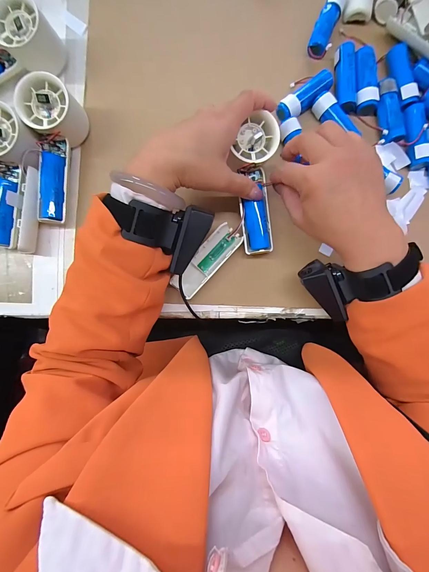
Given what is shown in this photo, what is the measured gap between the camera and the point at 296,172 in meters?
0.246

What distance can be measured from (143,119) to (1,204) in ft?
0.671

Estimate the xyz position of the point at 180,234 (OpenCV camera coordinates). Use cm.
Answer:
(-3.4, -5.0, 26.2)

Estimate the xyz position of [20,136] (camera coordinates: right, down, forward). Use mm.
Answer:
(-206, -159, 286)

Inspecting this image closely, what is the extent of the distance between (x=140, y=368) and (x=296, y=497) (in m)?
0.189

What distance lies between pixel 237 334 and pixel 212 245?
0.545ft

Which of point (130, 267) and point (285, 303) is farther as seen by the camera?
point (285, 303)

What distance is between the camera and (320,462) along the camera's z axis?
8.28 inches

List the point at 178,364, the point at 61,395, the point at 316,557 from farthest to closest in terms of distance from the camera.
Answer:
the point at 178,364 → the point at 61,395 → the point at 316,557

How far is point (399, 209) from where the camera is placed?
1.063 feet

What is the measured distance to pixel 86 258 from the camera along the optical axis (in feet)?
0.780

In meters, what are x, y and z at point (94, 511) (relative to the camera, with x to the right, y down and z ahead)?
(-0.064, 0.120, 0.143)

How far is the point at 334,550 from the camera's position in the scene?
0.143m

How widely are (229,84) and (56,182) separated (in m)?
0.279

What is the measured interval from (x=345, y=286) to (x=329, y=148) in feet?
0.432

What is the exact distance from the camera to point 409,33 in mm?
312

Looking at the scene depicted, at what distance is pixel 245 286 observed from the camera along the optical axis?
1.075ft

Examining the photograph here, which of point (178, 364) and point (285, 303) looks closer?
point (178, 364)

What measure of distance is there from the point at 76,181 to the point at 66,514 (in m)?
0.330

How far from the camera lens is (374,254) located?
24.3 cm

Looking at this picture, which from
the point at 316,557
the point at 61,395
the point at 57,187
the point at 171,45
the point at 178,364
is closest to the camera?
the point at 316,557

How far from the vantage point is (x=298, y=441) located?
22.9 centimetres

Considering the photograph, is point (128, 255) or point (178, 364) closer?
point (128, 255)
